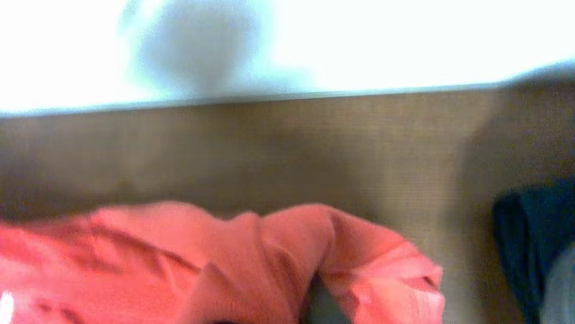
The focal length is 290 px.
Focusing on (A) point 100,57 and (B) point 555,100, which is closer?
(B) point 555,100

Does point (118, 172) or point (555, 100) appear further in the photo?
point (118, 172)

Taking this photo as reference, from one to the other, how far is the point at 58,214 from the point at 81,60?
0.18 m

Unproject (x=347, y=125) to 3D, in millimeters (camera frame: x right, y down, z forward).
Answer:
(55, -31, 257)

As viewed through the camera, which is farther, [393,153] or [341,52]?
[393,153]

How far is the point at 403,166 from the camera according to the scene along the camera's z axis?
0.23 metres

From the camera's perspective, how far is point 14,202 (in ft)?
1.13

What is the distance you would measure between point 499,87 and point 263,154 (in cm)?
20.2

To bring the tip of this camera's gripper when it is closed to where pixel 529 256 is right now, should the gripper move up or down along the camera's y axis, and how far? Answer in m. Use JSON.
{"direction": "down", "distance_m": 0.021}

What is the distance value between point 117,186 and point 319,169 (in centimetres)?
21.6

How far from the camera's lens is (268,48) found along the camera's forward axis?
21.3cm

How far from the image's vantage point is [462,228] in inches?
8.35

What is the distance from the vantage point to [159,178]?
0.970 feet

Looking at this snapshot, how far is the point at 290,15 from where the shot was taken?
0.588ft

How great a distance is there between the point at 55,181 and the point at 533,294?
443 mm

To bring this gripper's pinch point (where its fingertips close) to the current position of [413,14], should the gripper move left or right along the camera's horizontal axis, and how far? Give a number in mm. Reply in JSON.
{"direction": "right", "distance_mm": 76}

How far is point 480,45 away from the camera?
0.622ft

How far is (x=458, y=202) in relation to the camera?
0.22 metres

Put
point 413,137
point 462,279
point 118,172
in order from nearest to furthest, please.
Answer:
1. point 462,279
2. point 413,137
3. point 118,172

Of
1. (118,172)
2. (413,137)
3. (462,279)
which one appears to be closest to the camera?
(462,279)

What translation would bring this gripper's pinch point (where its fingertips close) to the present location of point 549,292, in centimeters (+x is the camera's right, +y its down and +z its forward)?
(13.4, 3.1, 5.2)

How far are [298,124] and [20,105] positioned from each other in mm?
372

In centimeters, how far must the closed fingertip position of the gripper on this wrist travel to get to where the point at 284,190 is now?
16.2

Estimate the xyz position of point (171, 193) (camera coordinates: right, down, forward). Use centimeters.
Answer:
(-11.2, 3.2, 28.7)

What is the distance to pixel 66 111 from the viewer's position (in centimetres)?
36.0

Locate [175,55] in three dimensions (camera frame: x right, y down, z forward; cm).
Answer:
(-8.7, -8.4, 23.2)

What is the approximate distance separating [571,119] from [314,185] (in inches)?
7.68
